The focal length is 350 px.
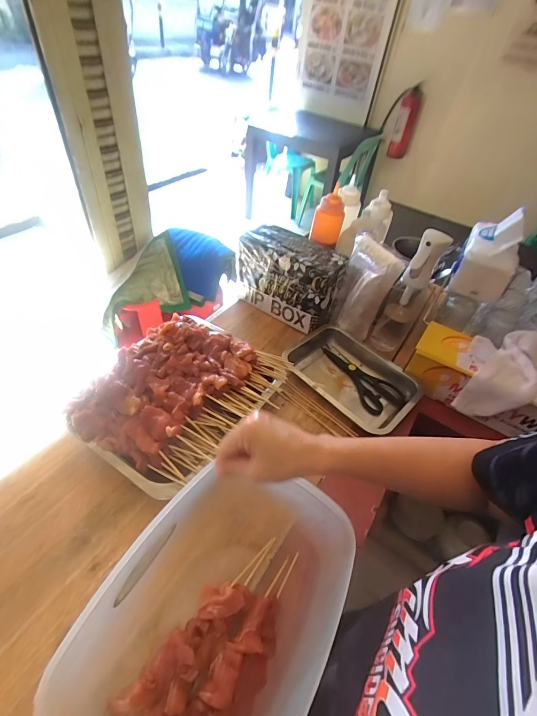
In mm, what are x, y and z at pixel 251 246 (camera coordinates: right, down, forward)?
(-37, -243, 756)

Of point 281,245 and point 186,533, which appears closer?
point 186,533

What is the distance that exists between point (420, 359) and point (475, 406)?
129 mm

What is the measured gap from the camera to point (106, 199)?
1.122m

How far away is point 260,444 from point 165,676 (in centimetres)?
28.2

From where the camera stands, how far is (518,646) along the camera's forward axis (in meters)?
0.178

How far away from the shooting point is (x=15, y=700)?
14.53 inches

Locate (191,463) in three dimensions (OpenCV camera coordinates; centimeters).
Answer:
(-11.5, 15.6, 51.3)

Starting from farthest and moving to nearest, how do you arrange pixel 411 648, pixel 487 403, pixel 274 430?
pixel 487 403, pixel 274 430, pixel 411 648

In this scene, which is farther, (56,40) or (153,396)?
(56,40)

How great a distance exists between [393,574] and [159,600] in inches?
37.02

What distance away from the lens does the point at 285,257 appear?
73.0 centimetres

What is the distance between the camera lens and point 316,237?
0.953 meters

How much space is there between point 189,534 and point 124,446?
0.157 m

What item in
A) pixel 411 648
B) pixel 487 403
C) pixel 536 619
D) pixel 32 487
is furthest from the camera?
pixel 487 403

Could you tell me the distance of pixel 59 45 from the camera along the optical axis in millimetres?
849

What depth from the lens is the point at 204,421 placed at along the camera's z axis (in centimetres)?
52.0

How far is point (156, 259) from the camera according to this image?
54.85 inches

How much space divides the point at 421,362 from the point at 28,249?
7.841 ft

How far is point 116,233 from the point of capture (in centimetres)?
121.3

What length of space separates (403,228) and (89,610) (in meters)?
1.781

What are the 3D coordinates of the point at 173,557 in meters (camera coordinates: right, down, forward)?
(-0.131, 0.274, 0.475)
